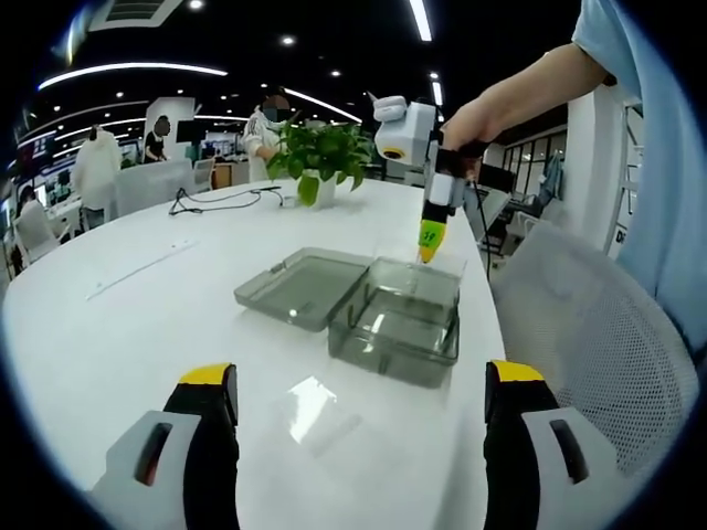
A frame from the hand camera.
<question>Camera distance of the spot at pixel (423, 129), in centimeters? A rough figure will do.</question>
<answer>22 cm</answer>
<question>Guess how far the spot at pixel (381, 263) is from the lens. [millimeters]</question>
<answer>325 mm</answer>
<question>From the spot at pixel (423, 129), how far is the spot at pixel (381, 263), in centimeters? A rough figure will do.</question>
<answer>19 cm</answer>
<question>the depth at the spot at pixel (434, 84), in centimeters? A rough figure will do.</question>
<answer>333 cm</answer>
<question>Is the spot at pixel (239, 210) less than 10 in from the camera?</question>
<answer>no</answer>
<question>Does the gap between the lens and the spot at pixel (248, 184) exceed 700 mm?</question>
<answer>yes</answer>
